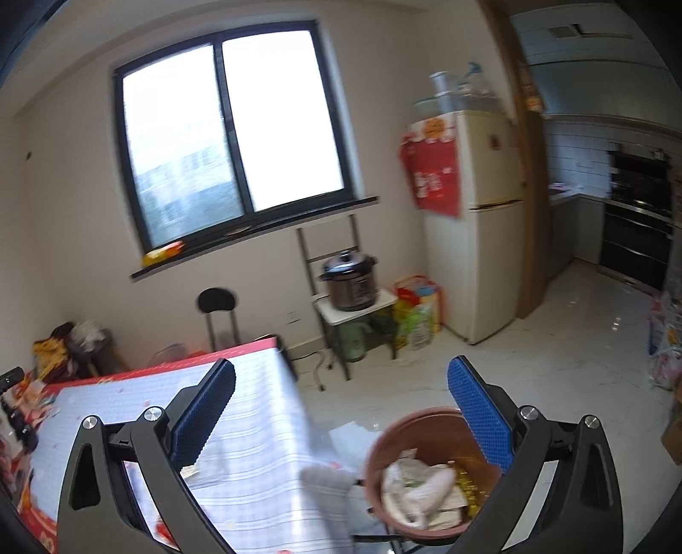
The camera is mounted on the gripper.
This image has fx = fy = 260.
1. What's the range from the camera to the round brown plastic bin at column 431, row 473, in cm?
Roughly 37.2 cm.
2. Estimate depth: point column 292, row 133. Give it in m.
Roughly 1.406 m.
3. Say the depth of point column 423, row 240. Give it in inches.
It's roughly 69.7 in from the lens.
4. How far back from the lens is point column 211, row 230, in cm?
Around 138.0 cm.
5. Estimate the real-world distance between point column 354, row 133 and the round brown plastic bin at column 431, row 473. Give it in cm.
Somewhere around 161.8 cm.
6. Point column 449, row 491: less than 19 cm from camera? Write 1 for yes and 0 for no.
0
